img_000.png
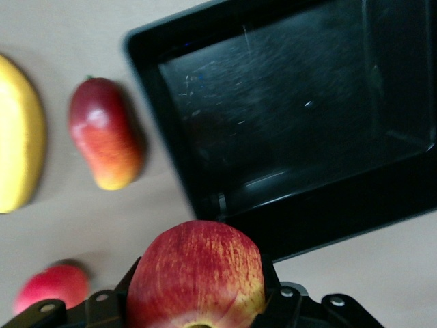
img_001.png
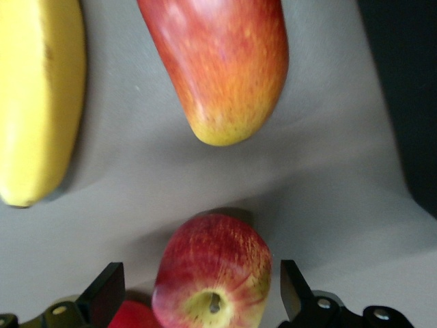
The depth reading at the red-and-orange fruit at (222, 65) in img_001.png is 110 mm.
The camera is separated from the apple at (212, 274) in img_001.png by 135 mm.
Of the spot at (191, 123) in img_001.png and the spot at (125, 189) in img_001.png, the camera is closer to the spot at (191, 123) in img_001.png.
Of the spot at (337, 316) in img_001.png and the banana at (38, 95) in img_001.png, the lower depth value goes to the spot at (337, 316) in img_001.png.
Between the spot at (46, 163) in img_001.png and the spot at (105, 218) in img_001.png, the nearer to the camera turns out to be the spot at (46, 163) in img_001.png.
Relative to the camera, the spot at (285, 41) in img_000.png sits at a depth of 290 mm.
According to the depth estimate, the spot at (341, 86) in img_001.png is 160 mm from the camera.
